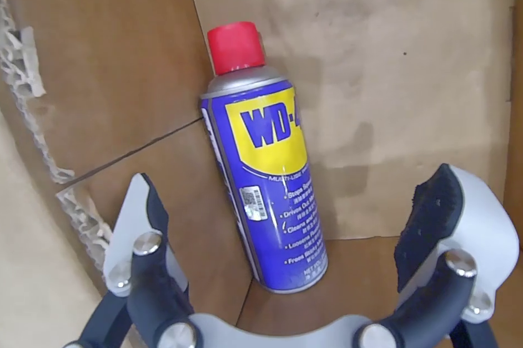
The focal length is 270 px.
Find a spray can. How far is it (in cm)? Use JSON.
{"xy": [250, 111], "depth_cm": 15.7}
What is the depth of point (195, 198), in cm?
16.3
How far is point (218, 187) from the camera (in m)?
0.19
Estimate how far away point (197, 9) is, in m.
0.20
